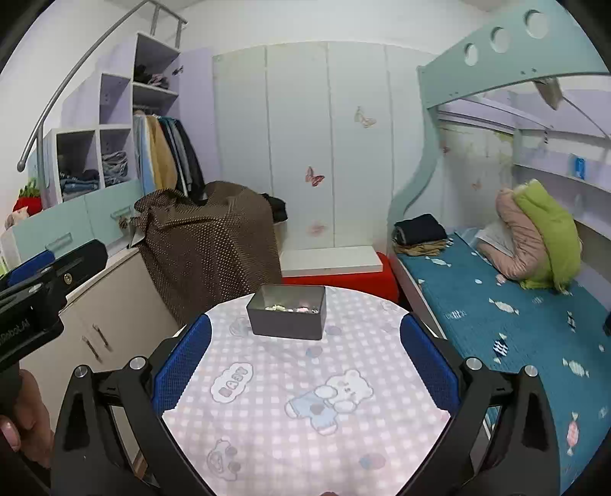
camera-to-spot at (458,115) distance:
1167mm.
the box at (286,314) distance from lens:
415mm.
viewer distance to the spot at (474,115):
1140mm.
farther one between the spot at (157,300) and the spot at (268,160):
The spot at (268,160).
